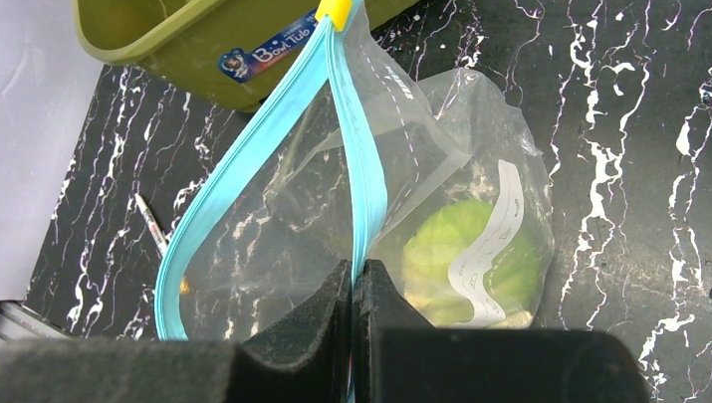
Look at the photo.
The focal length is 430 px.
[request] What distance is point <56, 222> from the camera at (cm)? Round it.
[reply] 64 cm.
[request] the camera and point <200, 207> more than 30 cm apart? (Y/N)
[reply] N.
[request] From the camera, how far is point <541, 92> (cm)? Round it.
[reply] 37 cm.
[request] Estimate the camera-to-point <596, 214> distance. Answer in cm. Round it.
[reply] 33 cm.
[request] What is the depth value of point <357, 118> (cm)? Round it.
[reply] 14 cm.
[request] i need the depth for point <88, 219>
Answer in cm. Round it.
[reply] 61 cm.
